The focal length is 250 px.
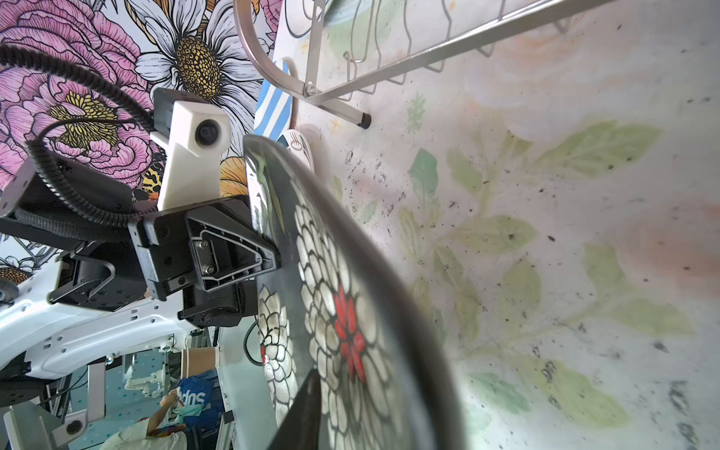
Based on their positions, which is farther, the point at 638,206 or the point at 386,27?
the point at 386,27

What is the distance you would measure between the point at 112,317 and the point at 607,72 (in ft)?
1.821

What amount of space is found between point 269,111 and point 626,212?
566 mm

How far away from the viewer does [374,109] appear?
0.292 meters

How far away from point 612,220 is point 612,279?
0.102 ft

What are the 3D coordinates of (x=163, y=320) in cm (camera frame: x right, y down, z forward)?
(-28.0, 11.4, 37.2)

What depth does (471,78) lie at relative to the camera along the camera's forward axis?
0.205 meters

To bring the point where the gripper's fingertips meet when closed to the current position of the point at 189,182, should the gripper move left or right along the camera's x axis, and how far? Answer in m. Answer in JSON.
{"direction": "left", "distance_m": 0.131}

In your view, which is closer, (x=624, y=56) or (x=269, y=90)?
(x=624, y=56)

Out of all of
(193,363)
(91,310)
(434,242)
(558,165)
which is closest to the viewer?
(558,165)

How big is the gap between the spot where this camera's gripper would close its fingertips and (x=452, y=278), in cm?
14.9

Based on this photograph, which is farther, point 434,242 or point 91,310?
point 91,310

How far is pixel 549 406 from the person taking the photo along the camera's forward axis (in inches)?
6.34

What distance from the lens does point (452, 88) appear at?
0.217 m

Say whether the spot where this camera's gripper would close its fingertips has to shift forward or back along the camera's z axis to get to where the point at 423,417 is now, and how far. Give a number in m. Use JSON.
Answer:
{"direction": "back", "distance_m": 0.024}

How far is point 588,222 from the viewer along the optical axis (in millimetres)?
149

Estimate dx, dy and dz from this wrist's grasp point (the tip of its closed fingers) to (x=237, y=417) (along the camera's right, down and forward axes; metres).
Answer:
(-0.310, 0.403, 0.589)

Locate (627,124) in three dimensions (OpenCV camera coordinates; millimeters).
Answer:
(150, -58, 137)

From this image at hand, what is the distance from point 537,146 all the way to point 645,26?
67 mm

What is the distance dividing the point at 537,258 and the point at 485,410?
0.377 feet

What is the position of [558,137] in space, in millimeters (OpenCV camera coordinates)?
(131, -61, 161)

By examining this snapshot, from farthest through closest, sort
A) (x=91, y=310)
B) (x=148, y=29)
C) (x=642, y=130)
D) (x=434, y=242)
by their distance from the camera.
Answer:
(x=148, y=29)
(x=91, y=310)
(x=434, y=242)
(x=642, y=130)

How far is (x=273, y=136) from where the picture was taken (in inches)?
20.20

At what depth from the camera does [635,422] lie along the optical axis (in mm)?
133

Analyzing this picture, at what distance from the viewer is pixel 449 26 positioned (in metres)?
0.221

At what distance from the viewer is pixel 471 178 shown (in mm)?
203

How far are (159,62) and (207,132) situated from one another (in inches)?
18.53
